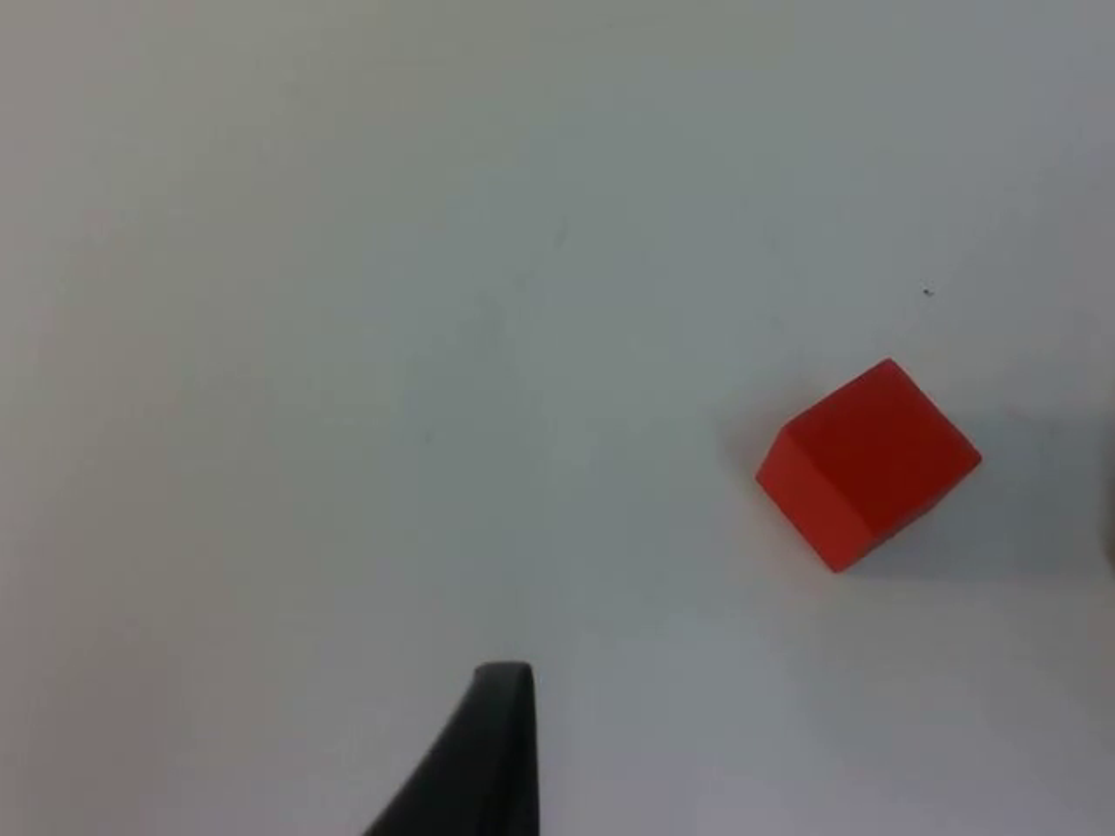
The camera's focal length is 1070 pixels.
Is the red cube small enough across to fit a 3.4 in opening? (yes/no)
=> Yes.
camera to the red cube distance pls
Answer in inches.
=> 14.2 in.
